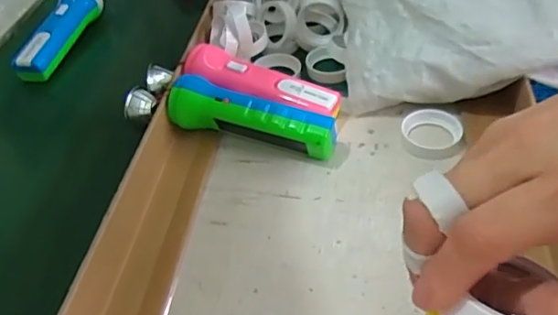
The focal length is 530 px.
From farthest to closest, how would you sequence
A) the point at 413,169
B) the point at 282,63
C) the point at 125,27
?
1. the point at 125,27
2. the point at 282,63
3. the point at 413,169

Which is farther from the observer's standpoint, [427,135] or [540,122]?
[427,135]

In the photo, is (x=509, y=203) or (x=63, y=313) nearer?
(x=509, y=203)

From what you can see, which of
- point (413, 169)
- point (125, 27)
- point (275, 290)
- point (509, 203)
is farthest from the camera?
point (125, 27)

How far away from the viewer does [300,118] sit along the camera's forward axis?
46.9cm

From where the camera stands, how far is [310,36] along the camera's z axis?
2.017 feet

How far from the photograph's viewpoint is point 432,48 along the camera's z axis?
0.48 metres

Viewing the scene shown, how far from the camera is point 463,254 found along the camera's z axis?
0.18 meters

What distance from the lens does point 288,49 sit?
0.62 m

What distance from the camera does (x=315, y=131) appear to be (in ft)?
1.51

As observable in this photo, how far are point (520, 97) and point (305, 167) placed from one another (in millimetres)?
214

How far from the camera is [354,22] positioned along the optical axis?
1.748ft

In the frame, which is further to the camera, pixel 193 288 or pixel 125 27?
pixel 125 27

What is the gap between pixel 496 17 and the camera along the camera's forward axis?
46.8cm

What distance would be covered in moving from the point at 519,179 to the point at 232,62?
0.38 meters

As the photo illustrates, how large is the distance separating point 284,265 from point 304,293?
0.094 ft

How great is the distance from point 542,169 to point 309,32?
465 millimetres

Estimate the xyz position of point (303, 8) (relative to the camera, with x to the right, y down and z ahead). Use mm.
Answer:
(28, -171, 605)

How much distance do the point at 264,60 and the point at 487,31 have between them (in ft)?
0.80

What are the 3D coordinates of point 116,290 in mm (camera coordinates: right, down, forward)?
(-112, 92, 362)

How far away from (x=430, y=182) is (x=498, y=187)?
23 mm

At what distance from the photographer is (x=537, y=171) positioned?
0.582 feet

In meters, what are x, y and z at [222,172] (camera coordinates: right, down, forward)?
(-0.052, 0.014, 0.483)
